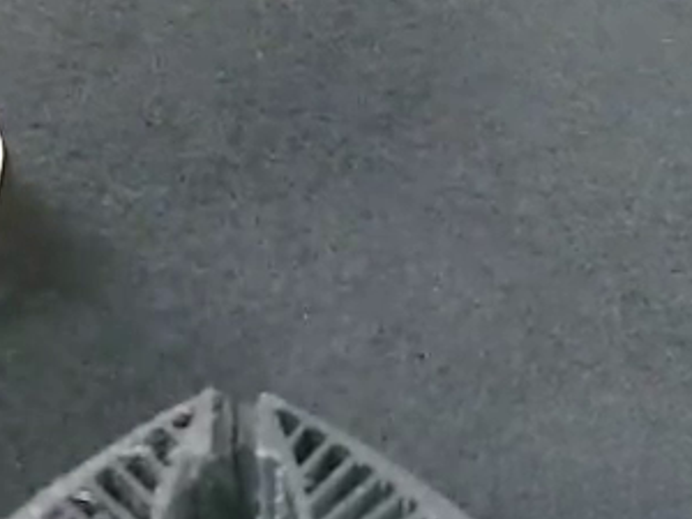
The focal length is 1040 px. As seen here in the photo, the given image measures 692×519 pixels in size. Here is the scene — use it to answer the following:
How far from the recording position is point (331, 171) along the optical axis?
0.236 metres

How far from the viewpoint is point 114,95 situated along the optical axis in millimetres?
243

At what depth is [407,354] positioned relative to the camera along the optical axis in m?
0.211

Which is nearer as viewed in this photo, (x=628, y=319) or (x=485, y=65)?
(x=628, y=319)

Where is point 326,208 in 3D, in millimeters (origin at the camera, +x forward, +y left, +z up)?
(230, 4, 11)

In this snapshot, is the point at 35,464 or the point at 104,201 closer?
the point at 35,464

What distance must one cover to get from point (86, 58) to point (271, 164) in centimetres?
5.4

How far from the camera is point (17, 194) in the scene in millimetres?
224

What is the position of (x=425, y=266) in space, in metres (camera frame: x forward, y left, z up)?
(0.224, -0.017, -0.001)

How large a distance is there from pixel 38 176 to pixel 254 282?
2.16 inches

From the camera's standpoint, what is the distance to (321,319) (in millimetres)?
214

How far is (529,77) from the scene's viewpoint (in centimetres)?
25.9

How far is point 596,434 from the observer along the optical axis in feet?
0.675

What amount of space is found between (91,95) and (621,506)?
0.478 feet

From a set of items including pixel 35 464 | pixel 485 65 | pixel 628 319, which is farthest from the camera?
pixel 485 65

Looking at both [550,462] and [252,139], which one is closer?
[550,462]

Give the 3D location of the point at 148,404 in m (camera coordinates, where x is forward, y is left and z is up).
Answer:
(0.199, 0.038, -0.028)

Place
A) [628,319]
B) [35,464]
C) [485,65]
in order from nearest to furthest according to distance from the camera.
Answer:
[35,464] → [628,319] → [485,65]

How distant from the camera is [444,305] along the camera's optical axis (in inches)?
8.61

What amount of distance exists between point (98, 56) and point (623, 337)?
137mm

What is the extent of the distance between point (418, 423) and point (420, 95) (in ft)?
0.282

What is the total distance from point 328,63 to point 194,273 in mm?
69

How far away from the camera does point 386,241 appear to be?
0.743ft
